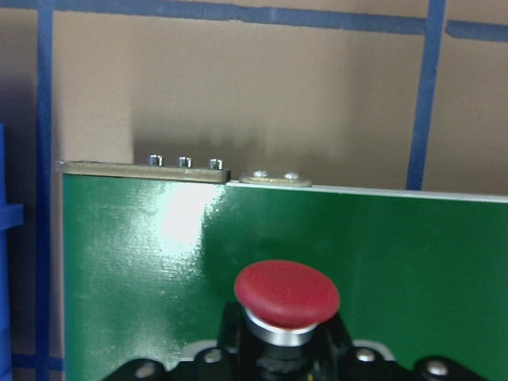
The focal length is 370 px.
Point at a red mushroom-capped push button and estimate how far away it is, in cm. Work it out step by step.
Location: (286, 294)
Opposite edges: (237, 279), (337, 310)
Apparent size = √((337 - 237)² + (310 - 279)²) = 105 px
True size ≈ 3.6 cm
Distance from the camera = focal length · true size / apparent size = 370 · 3.6 / 105 = 12.7 cm
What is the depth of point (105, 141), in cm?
23.7
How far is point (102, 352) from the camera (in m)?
0.180
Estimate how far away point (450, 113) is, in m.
0.229
